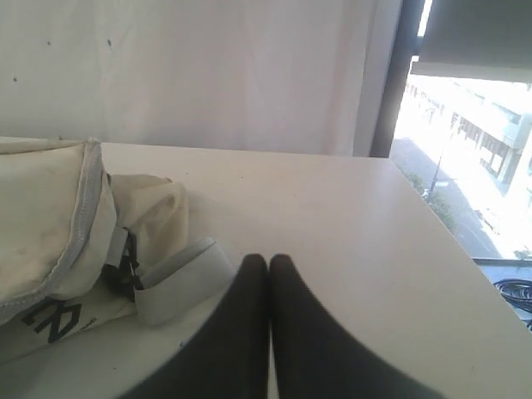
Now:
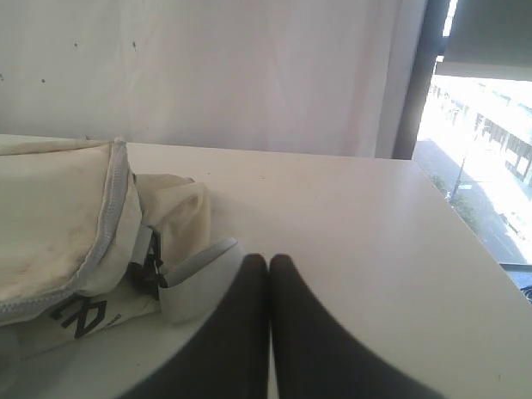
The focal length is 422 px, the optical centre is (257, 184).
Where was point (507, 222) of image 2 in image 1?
[482, 218]
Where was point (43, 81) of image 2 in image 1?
[15, 80]
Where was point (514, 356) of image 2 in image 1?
[487, 349]
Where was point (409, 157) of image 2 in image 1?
[386, 156]
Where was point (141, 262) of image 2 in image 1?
[116, 264]
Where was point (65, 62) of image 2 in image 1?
[38, 61]
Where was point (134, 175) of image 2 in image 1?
[109, 176]
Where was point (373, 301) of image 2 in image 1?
[350, 298]
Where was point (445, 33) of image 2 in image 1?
[420, 34]
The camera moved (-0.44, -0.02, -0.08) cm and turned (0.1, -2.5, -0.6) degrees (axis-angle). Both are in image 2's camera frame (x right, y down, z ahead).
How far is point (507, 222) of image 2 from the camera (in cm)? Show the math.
In image 1: (482, 218)
Lens distortion: small
Without the rotation = (482, 218) rotated by (-0.1, 2.5, 0.6) degrees = (506, 222)
Shift in x = 506 - 507 = -1 px, too small to triangulate
Depth by eye ≈ 168.7 cm
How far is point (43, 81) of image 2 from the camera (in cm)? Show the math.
In image 1: (15, 80)
Lens distortion: small
Without the rotation = (15, 80) rotated by (-0.1, 2.5, 0.6) degrees = (40, 81)
Shift in x = 40 - 43 = -3 px, too small to triangulate
Depth by eye ≈ 74.5 cm
